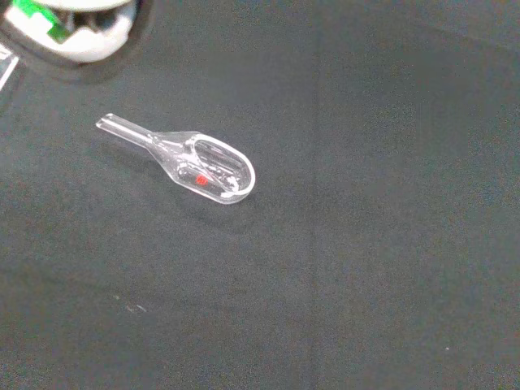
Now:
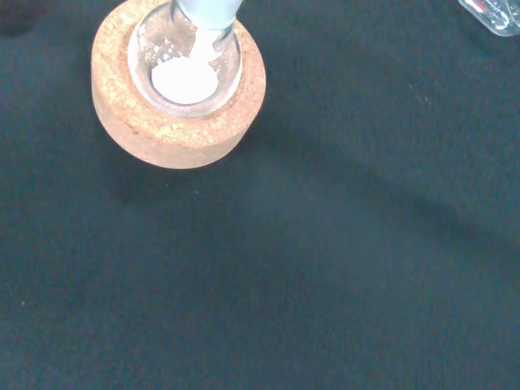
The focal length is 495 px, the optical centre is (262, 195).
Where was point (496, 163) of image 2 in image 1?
[236, 354]
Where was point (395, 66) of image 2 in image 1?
[95, 279]
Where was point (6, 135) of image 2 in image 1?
out of view
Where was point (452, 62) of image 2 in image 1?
[170, 252]
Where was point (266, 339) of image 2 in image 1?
out of view
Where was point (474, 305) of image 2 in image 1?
out of view
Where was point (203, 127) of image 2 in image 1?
out of view
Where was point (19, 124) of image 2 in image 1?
out of view
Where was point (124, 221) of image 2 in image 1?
out of view
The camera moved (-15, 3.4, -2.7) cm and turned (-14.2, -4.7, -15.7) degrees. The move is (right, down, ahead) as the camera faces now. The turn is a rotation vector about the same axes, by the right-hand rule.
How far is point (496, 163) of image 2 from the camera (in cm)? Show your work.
Match in image 1: (236, 354)
Lens distortion: small
With the camera's turn undone = (236, 354) rotated by (14.2, 4.7, 15.7) degrees = (253, 221)
Disparity in x = 253 - 496 = -243 px
Pixels from centre = 253 - 262 = -9 px
Depth = (focal length * move right - pixels from centre * move ahead) / disparity = (495 * (-15) - (-9) * (-2.7)) / (-243) = (-7425 - 24.3) / (-243) = -7449.3 / (-243) = 30.7 cm
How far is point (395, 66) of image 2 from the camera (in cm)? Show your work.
Match in image 1: (95, 279)
Lens distortion: small
With the camera's turn undone = (95, 279) rotated by (14.2, 4.7, 15.7) degrees = (139, 115)
Disparity in x = 139 - 395 = -256 px
Pixels from centre = 139 - 262 = -123 px
Depth = (focal length * move right - pixels from centre * move ahead) / disparity = (495 * (-15) - (-123) * (-2.7)) / (-256) = (-7425 - 332.1) / (-256) = -7757.1 / (-256) = 30.3 cm
